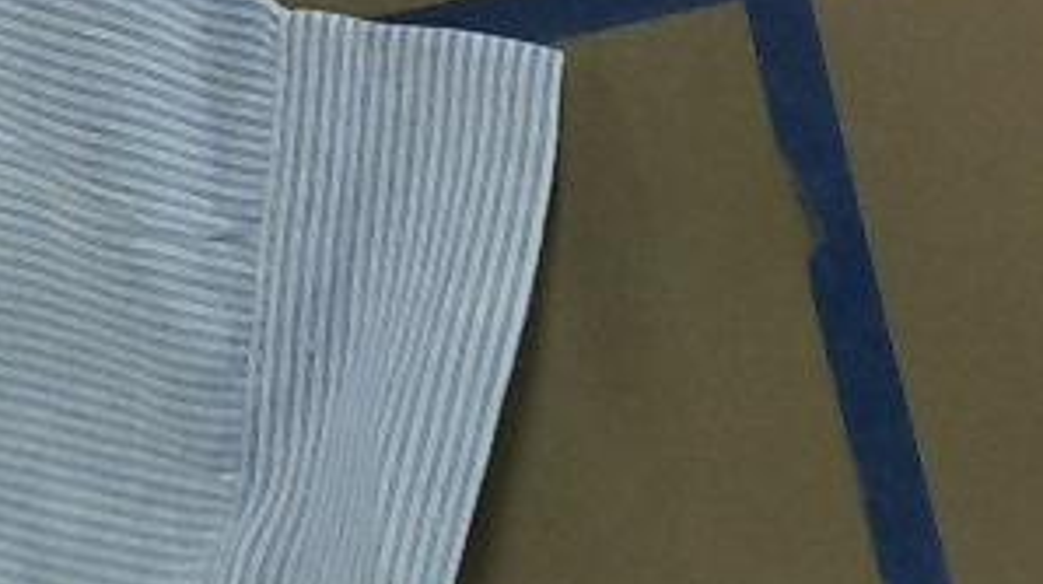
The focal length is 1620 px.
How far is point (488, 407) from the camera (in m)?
0.23
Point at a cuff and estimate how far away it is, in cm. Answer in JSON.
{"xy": [411, 176], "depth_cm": 24.6}
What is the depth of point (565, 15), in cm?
25.1
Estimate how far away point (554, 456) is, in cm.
24.8
